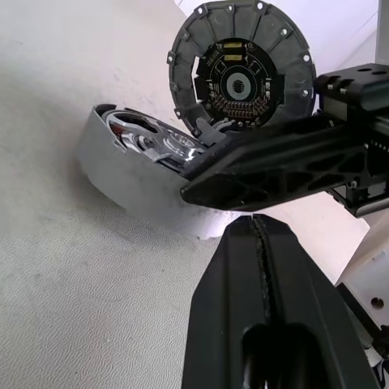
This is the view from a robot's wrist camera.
Q1. Can you estimate how far the spot at pixel (185, 258) is from the lid at (277, 53)? Use a full sentence.
A1. The estimated distance from the spot at pixel (185, 258) to the lid at (277, 53) is 116 millimeters.

Q2. Is the spot at pixel (38, 113) nearer the camera than the lid at (277, 53), or is it the reverse? Use a full sentence.
A2. Of the lid at (277, 53) and the spot at pixel (38, 113), the one nearer the lens is the lid at (277, 53).

Q3. How far away from the viewer does the spot at pixel (329, 146) sit? Use a full sentence.
A3. Measured from the camera, the spot at pixel (329, 146) is 114 millimeters away.

